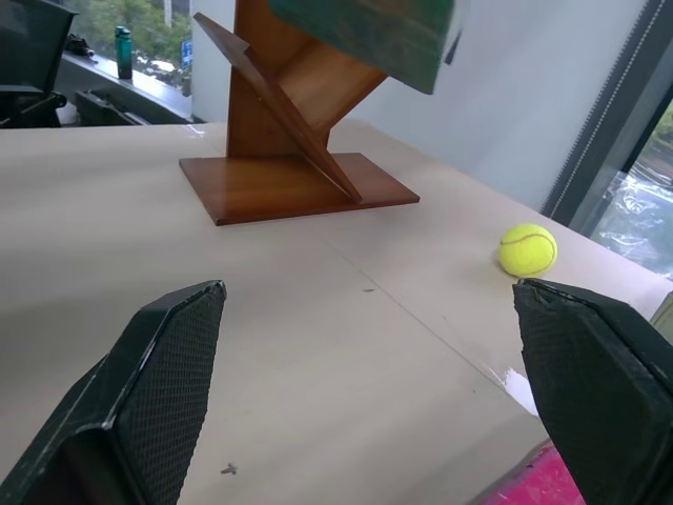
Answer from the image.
[request] between the surface at 565,142 and the surface at 477,288 which is further from camera
1) the surface at 565,142
2) the surface at 477,288
[reply] 1
[request] between the surface at 667,128 and the surface at 652,478 which is further from camera
1) the surface at 667,128
2) the surface at 652,478
[reply] 1
[request] between the surface at 354,306 and the surface at 551,248 which is further from camera
1) the surface at 354,306
2) the surface at 551,248
[reply] 2
[request] How far from the surface at 551,248 is the surface at 354,306?
1) 0.38 m
2) 0.23 m
[reply] 2
[request] What's the camera's distance to the surface at 359,309?
1) 0.37 m
2) 0.21 m
[reply] 1
[request] distance the surface at 565,142 and the surface at 359,309
1) 0.44 m
2) 0.88 m
3) 1.25 m
4) 0.62 m
[reply] 4
